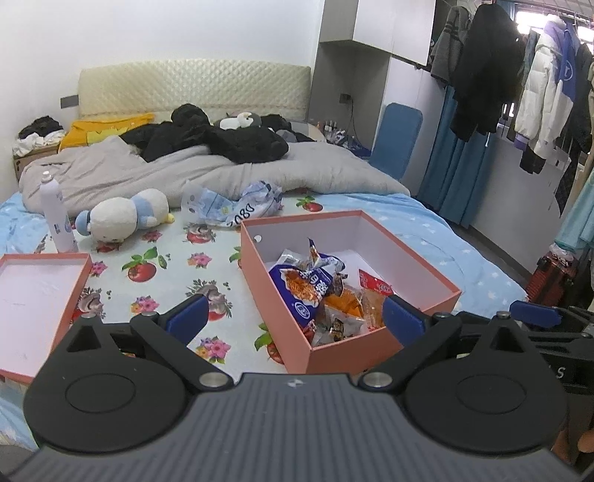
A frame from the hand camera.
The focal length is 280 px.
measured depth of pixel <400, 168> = 1.82 metres
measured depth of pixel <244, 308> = 0.51 metres
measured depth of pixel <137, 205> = 0.62 metres
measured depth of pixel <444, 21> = 1.57 metres
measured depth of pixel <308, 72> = 1.96 metres
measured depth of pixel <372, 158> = 2.05 metres
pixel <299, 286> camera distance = 0.47 metres
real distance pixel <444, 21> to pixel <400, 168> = 1.44 metres
